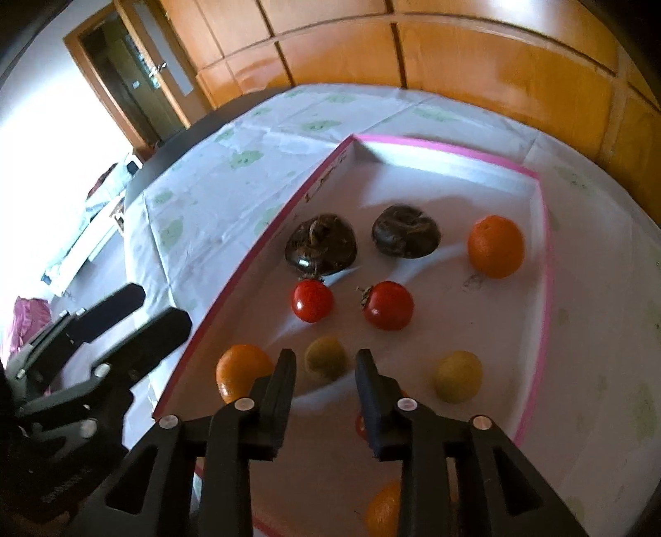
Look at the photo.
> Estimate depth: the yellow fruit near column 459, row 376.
Around 10.4 centimeters
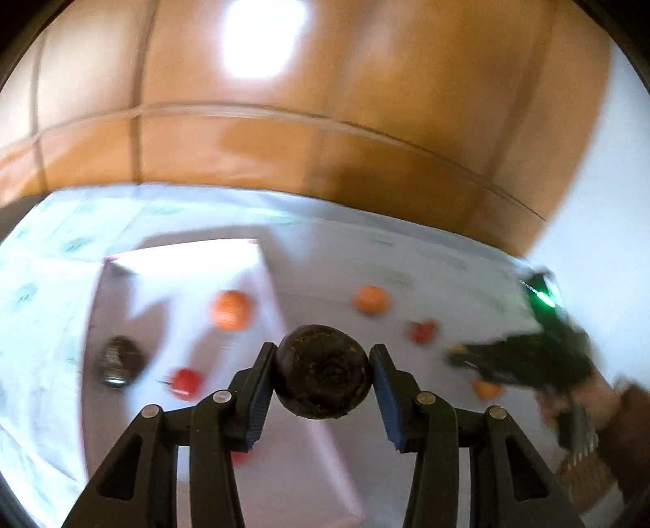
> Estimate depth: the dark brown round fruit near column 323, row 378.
Around 9.9 centimeters
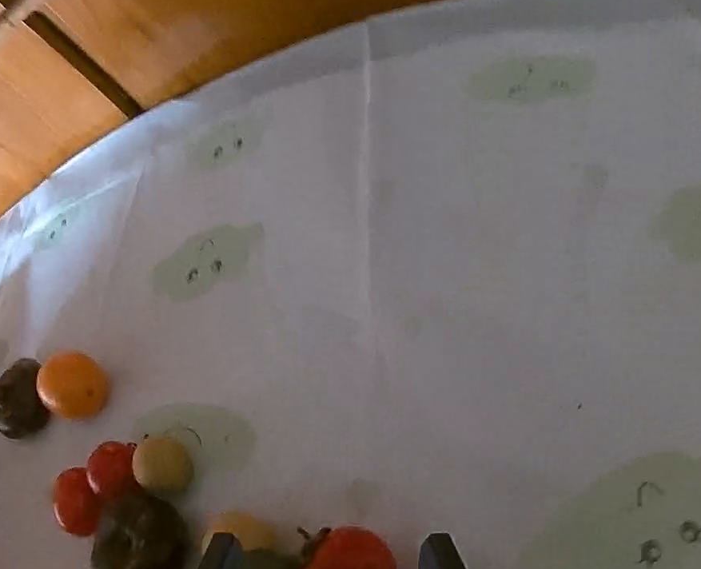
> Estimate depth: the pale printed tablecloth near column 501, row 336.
Around 15.9 centimeters
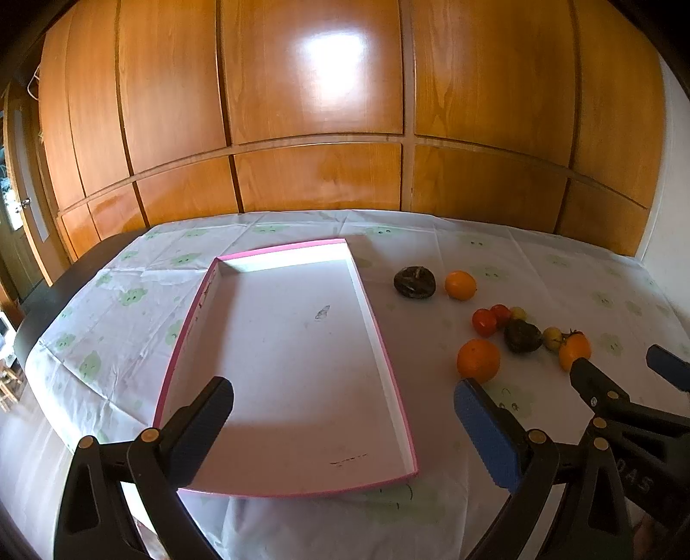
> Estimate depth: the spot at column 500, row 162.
Around 40.7 centimeters
